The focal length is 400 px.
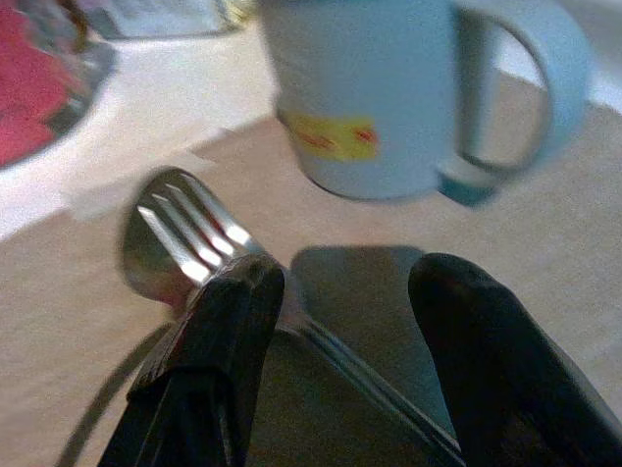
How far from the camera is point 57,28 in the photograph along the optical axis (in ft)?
0.697

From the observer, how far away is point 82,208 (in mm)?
204

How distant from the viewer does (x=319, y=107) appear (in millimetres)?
127

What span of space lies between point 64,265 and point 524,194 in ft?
0.646

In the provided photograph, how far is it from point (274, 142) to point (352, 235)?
0.077 m

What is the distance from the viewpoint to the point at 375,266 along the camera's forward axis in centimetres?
14.4

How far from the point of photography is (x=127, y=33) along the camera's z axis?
297mm

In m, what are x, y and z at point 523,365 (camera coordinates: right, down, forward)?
(0.033, 0.021, 0.061)

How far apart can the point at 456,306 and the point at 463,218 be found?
0.077 metres

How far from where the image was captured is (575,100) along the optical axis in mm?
105

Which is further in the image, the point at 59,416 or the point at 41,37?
the point at 41,37

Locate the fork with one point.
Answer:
(188, 239)

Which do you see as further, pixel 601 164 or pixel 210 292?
pixel 601 164

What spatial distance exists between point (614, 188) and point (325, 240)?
0.356 ft

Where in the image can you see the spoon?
(145, 264)

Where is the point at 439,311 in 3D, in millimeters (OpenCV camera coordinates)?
(29, 18, 90)

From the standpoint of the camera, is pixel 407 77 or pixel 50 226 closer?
pixel 407 77

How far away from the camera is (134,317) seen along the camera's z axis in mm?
151

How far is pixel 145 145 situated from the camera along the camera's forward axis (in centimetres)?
23.1
